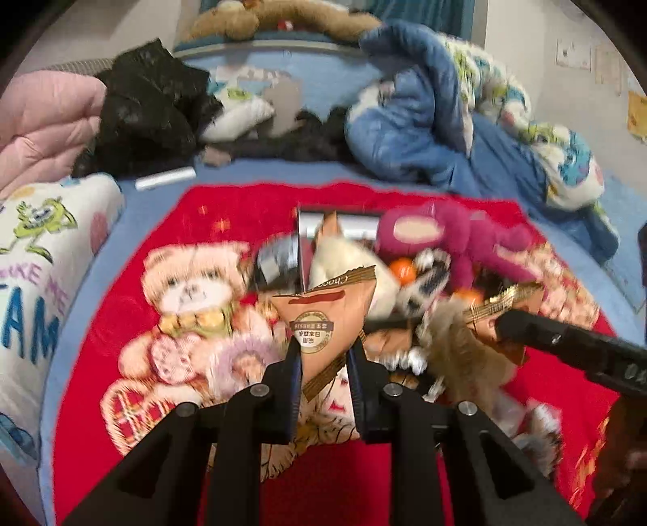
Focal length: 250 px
Range to the brown snack packet @ x=324, y=316 in cm?
11.2

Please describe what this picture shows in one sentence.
A black gripper holds a small brown packet above a red blanket with a teddy bear design, on which a pile of soft toys and other items rests, with bedding and clothing around it.

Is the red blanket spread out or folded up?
The red blanket is spread out.

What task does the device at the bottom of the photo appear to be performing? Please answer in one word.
Grasping

whats closer to the camera point x=165, y=297 or point x=347, y=217
point x=165, y=297

Point x=293, y=130 is how far from the camera in cm?
77.6

